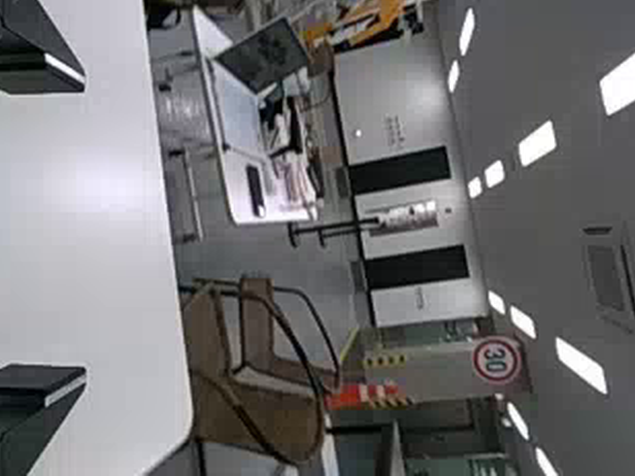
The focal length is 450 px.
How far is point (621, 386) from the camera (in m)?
3.818
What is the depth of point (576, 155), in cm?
394.3
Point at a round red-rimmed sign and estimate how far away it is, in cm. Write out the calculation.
Position in the image: (495, 353)
Edge pixels: (473, 361), (520, 361)
Span in pixels = 520 - 473 = 47 px
Physical span ≈ 44.3 cm
Depth = focal length * physical span / span in pixels = 450 * 44.3 / 47 = 424.1 cm
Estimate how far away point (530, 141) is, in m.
5.005
